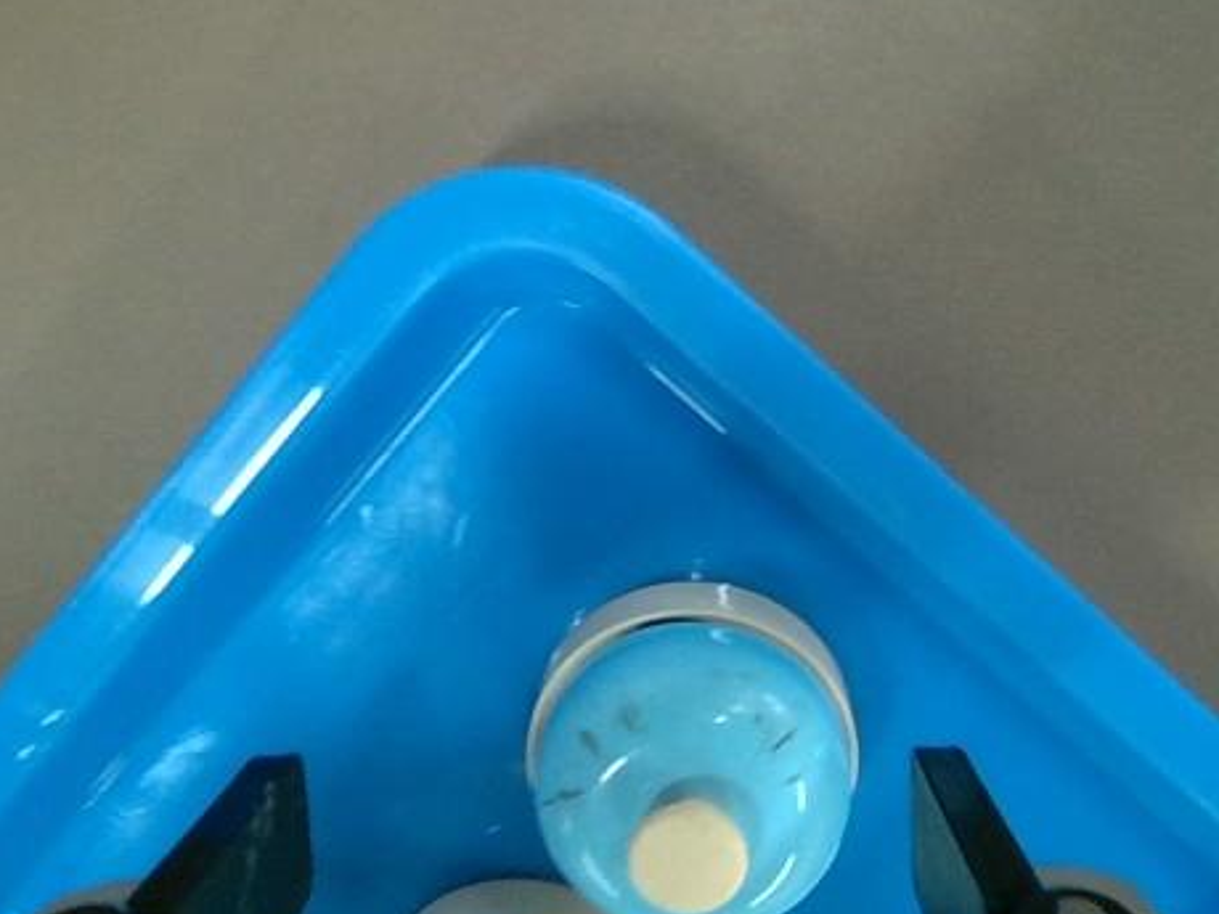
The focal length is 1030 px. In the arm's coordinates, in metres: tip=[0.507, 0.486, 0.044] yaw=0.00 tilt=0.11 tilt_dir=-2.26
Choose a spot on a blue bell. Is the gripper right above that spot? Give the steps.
Blue bell: at (695, 751)
Where the gripper would land: (613, 749)
Offset right in the picture ≈ 0.013 m
Offset up in the picture ≈ 0.000 m
Picture right, in the arm's axes = (cos(yaw), sin(yaw)) = (cos(0.00), sin(0.00)) = (1.000, 0.000)
Picture up, in the arm's axes = (-sin(yaw), cos(yaw)) = (0.000, 1.000)
Move = offset right × picture right + offset up × picture up = 0.013 × (1.000, 0.000) + 0.000 × (0.000, 1.000) = (0.013, 0.000) m
Target = tip + move = (0.507, 0.486) + (0.013, 0.000) = (0.520, 0.486) m
Distance to move = √(0.013² + 0.000²) = 0.013 m
Lined up (within 0.02 m)? 0.013 < 0.02, so yes
